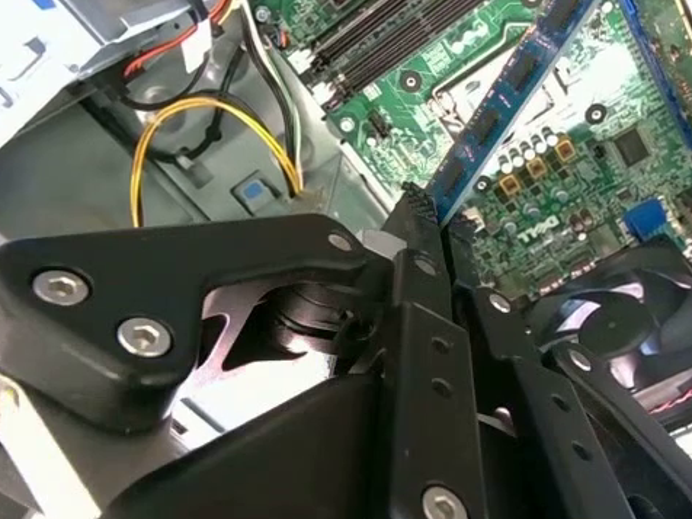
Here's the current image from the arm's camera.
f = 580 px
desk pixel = Not in frame.
green motherboard position in the image = (x=618, y=143)
the spot at (x=441, y=410) camera depth = 7.7 centimeters.
